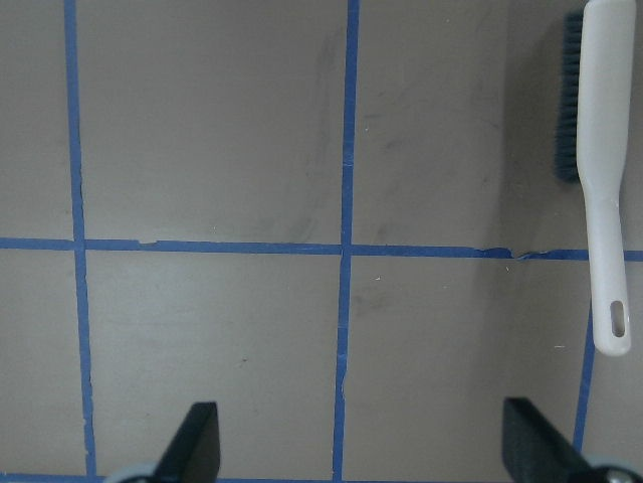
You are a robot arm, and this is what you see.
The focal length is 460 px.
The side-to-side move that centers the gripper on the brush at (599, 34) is 0.197 metres to the right.
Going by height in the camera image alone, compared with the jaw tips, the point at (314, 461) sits lower.
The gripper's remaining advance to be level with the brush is 0.209 metres.
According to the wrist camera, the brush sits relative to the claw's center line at 0.197 metres up.
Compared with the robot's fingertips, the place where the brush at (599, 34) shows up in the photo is higher.
